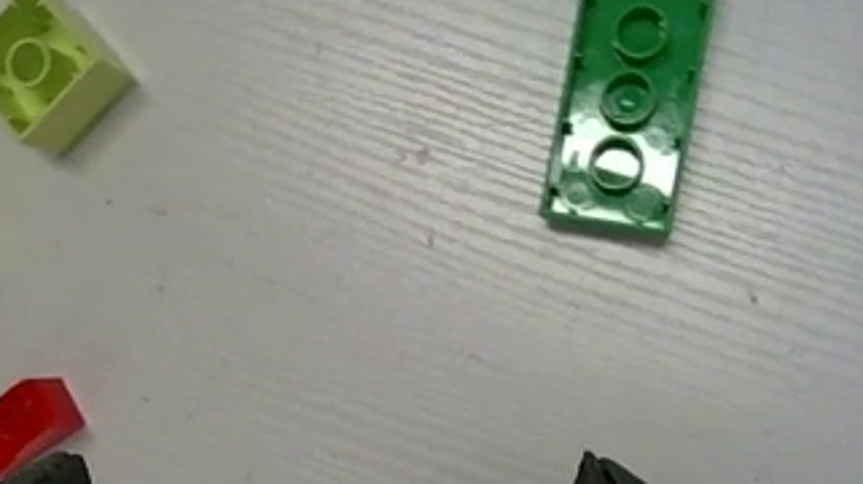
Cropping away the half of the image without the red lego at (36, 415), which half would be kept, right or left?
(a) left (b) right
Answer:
a
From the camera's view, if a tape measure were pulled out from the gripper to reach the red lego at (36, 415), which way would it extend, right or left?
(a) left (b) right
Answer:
a
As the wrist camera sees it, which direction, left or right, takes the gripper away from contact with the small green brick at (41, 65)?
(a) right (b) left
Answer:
a
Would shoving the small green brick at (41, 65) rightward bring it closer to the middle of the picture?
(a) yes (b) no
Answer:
a
